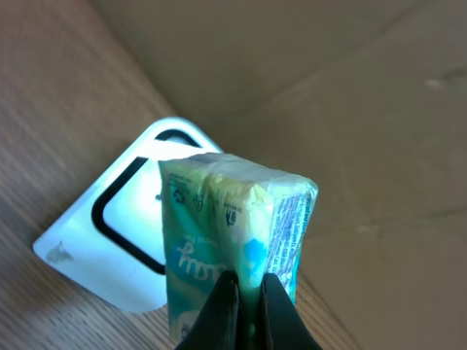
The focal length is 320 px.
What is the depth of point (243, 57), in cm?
25.8
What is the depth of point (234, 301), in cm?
7.7
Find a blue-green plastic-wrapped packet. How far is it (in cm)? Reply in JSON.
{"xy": [237, 204], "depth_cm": 8.8}
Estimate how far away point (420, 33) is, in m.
0.18
